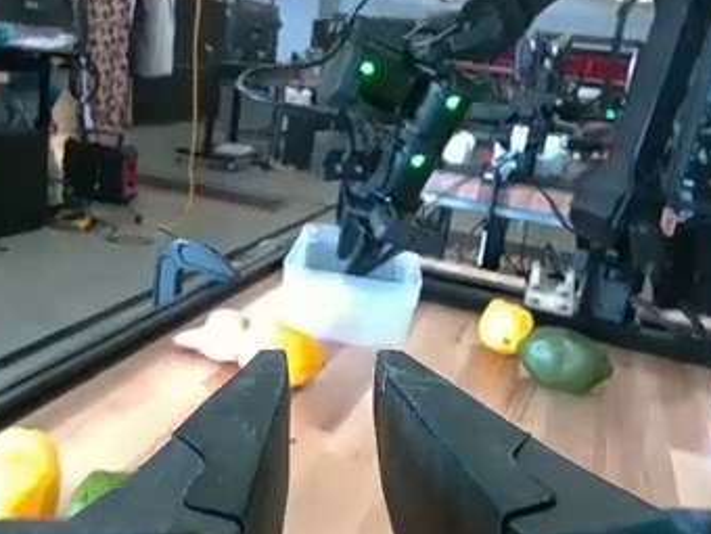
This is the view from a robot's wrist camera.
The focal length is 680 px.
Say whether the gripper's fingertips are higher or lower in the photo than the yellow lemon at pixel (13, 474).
higher

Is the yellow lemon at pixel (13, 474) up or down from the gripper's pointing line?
down

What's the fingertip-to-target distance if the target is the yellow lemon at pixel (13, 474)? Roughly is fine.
27cm

